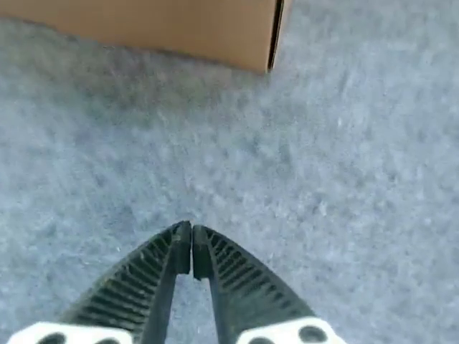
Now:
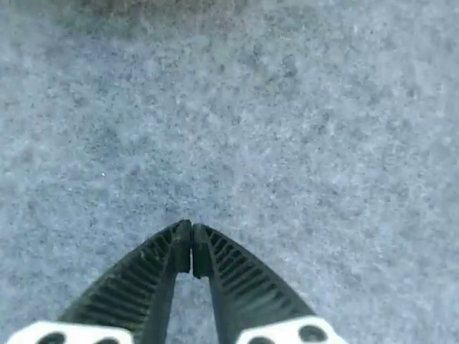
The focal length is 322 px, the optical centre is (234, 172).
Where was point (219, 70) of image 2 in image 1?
[224, 157]
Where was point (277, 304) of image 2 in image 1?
on the gripper
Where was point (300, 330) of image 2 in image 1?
on the gripper
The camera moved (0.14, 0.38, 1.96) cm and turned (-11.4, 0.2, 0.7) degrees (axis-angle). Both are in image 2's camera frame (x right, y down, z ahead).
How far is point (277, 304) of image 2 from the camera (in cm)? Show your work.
Match in image 1: it moves with the camera, so can't triangulate
Depth ≈ 8.6 cm
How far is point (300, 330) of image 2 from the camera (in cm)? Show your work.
Match in image 1: it moves with the camera, so can't triangulate
Depth ≈ 7.5 cm
